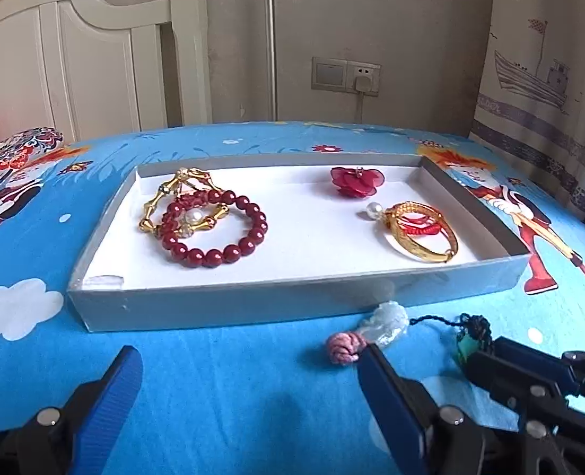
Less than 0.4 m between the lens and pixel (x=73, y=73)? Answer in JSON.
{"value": false}
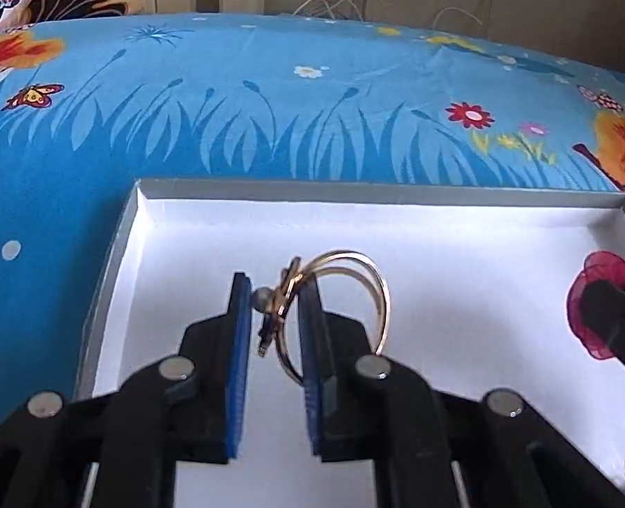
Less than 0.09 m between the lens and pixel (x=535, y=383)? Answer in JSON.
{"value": false}
